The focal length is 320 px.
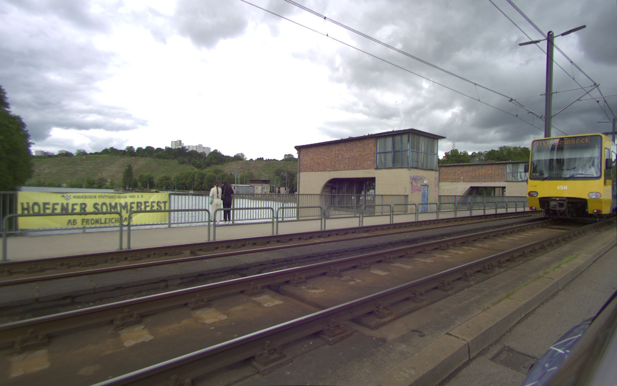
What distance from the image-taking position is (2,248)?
7295mm

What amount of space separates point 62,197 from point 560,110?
22.2 m

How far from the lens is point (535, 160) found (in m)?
14.0

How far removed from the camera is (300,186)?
98.4ft

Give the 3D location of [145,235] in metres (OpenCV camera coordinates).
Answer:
(-4.71, 1.32, 9.43)

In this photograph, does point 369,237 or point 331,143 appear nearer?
point 369,237

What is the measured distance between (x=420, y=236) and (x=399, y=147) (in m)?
14.9

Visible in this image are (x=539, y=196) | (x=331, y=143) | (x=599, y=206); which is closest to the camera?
(x=599, y=206)

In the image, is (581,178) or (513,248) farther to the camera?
(581,178)

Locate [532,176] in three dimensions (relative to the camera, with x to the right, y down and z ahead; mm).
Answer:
(9796, -534, 13718)

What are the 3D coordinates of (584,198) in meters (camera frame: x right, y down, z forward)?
(10.88, 0.34, 12.38)

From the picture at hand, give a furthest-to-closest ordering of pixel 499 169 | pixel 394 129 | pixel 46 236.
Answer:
pixel 499 169 → pixel 394 129 → pixel 46 236

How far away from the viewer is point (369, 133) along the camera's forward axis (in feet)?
80.9

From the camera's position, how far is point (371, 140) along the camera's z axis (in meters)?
23.7

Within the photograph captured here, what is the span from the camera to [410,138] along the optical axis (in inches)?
839

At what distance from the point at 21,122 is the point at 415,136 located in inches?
2874

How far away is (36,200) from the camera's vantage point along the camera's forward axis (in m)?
8.88

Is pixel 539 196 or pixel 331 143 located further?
pixel 331 143

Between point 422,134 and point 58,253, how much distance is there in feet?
69.6

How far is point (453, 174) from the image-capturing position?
46.3 meters

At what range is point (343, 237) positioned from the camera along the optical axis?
314 inches

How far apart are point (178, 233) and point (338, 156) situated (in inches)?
709

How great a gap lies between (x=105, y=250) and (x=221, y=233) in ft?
11.4
